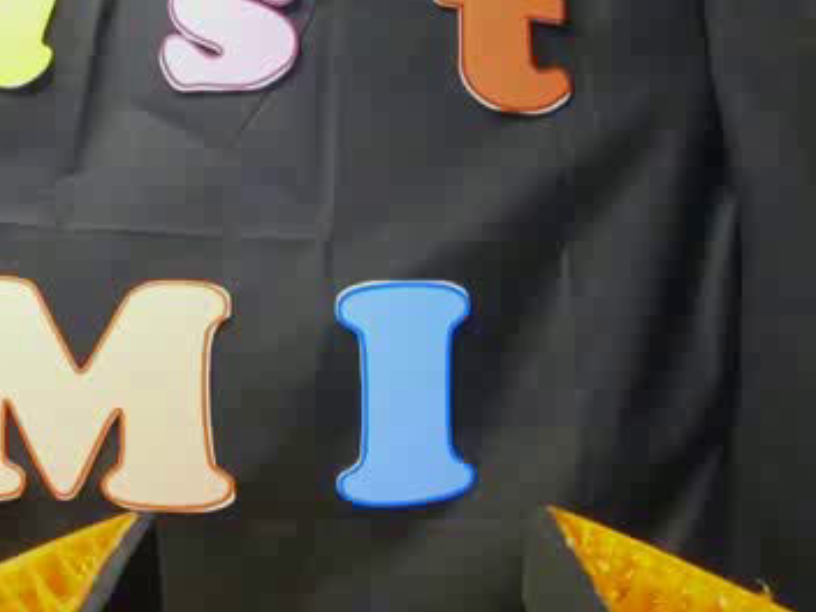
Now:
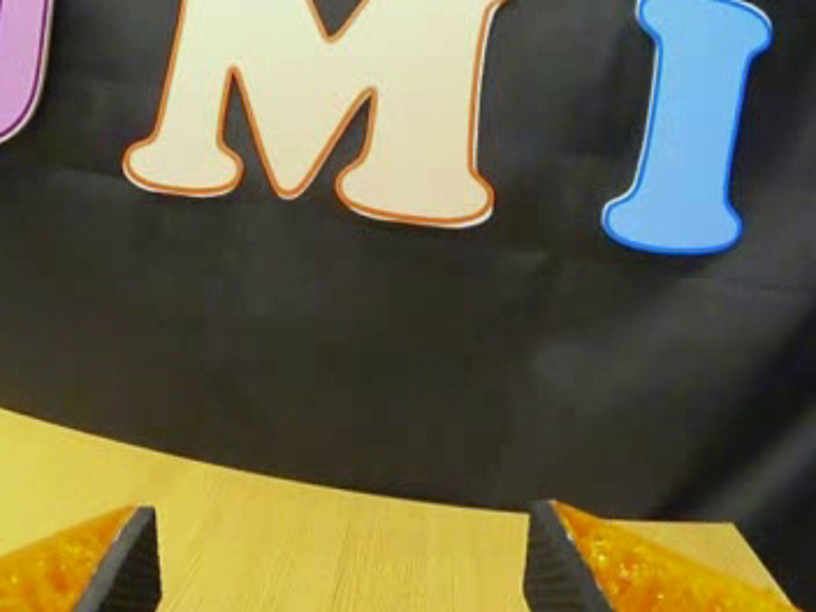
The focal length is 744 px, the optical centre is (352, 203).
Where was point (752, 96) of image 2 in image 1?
[460, 362]
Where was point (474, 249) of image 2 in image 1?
[231, 522]
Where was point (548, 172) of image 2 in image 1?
[281, 456]
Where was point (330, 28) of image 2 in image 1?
[79, 362]
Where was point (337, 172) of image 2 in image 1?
[101, 477]
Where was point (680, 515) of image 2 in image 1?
out of view
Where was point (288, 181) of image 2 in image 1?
[63, 486]
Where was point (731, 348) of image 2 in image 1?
[491, 576]
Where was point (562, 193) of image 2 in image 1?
[298, 471]
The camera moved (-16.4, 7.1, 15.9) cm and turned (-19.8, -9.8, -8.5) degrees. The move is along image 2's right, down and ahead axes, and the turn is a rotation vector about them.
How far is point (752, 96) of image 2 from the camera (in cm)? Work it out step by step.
Match in image 1: (460, 362)
Lens distortion: too large to triangulate
Estimated depth ≈ 73.5 cm
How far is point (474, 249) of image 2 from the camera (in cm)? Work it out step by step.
Match in image 1: (231, 522)
Lens distortion: too large to triangulate
Estimated depth ≈ 75.1 cm
